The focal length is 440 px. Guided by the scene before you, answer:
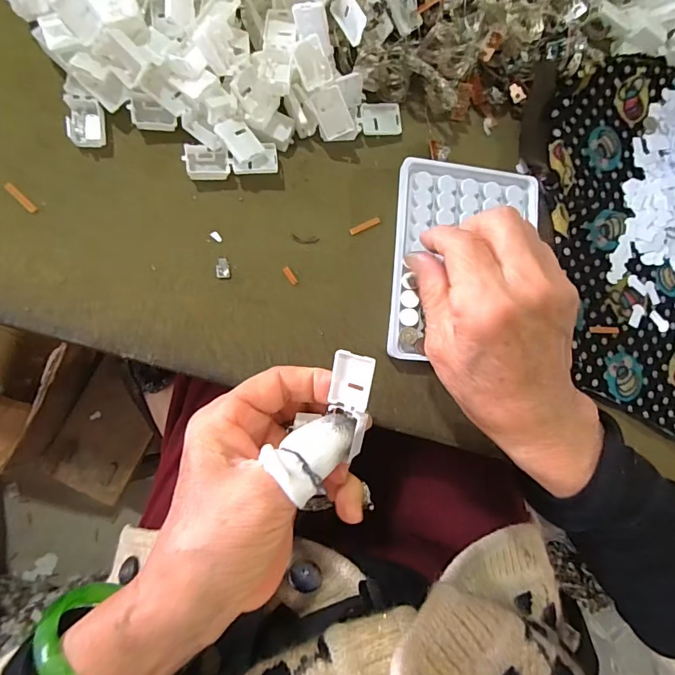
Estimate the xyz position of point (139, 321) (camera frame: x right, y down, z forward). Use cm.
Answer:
(-12.0, -1.0, 26.7)

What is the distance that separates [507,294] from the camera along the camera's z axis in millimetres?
201

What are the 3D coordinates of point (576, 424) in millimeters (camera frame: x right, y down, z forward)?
(123, 45, 227)

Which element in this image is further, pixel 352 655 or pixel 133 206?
pixel 133 206

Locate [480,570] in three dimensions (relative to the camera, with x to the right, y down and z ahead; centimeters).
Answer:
(10.9, 17.8, 33.7)

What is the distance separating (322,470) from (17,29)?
311 mm

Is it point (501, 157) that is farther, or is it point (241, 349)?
point (501, 157)

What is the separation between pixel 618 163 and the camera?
32.5 centimetres

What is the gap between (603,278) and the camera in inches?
12.40

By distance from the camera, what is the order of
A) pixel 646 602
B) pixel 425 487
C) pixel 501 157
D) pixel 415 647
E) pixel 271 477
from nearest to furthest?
1. pixel 271 477
2. pixel 415 647
3. pixel 646 602
4. pixel 501 157
5. pixel 425 487

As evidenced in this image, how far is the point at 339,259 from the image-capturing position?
0.944ft

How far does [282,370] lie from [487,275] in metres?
0.109

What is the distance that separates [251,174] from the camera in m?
0.277

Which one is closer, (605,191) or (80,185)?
(80,185)

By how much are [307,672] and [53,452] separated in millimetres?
627

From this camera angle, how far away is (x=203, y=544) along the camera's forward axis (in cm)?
17.7

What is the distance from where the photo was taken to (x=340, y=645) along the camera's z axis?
22.0cm

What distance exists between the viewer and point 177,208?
0.899ft

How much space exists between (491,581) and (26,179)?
42.3 cm

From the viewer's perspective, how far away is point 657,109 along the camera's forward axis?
0.332 m

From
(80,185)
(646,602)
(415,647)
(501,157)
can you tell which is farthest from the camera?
(501,157)

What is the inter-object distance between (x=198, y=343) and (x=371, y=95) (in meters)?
0.201

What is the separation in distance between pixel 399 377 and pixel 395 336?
1.21 inches
